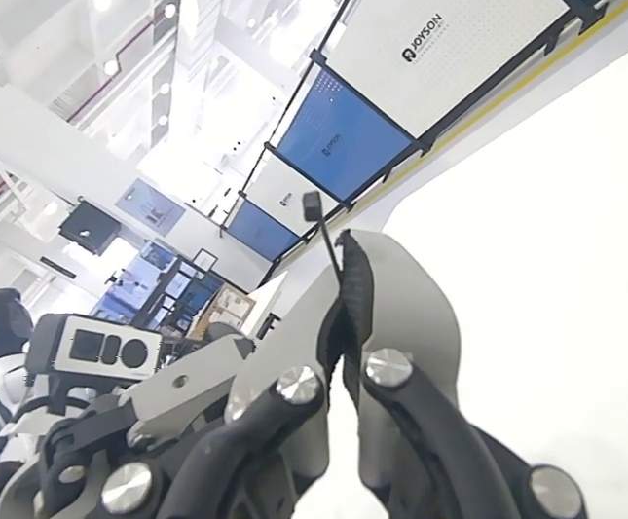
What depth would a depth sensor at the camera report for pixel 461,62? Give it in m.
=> ~2.61 metres
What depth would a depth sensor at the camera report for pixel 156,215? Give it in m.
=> ~5.65 metres
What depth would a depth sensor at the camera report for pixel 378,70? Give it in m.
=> ~2.96 metres
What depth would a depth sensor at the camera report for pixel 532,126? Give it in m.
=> ~0.50 metres
